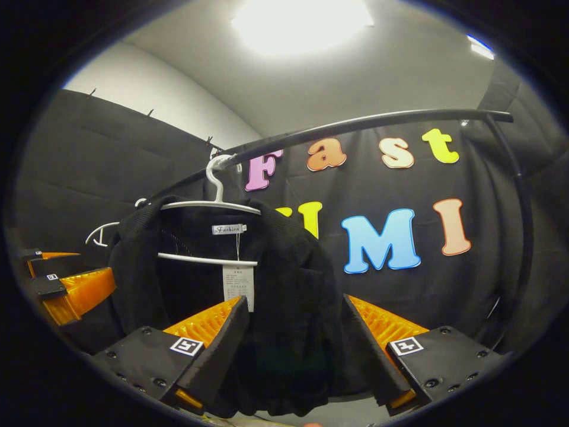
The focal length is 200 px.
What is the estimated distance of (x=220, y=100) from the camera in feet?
6.459

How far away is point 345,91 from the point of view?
1.675m

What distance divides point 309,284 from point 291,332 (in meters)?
0.099

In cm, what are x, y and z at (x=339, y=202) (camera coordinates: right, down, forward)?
(27.2, -6.2, 90.3)

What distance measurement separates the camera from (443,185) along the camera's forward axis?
0.686 meters

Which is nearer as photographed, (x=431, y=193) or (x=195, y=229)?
(x=195, y=229)

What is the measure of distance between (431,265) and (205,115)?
2.557 m

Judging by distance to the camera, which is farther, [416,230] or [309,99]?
[309,99]

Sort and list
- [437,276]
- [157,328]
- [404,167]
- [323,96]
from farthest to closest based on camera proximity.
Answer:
[323,96], [404,167], [437,276], [157,328]

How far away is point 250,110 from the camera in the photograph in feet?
7.096

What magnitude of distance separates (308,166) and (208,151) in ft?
2.917

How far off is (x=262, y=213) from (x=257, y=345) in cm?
25.1

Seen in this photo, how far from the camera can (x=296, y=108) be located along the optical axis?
2077 mm

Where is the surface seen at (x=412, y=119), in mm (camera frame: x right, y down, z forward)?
(146, -126, 157)

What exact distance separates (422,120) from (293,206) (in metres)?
0.860

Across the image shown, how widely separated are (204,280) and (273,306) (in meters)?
0.117

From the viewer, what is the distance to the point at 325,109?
2.019 metres

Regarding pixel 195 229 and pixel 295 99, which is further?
pixel 295 99

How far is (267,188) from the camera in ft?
3.632

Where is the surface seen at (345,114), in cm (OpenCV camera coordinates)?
(76.1, -145.3, 203.6)

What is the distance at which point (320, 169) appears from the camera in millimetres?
1007

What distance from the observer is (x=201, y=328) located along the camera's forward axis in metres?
0.088

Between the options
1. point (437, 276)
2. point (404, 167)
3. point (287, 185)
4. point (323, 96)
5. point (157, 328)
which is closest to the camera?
point (157, 328)
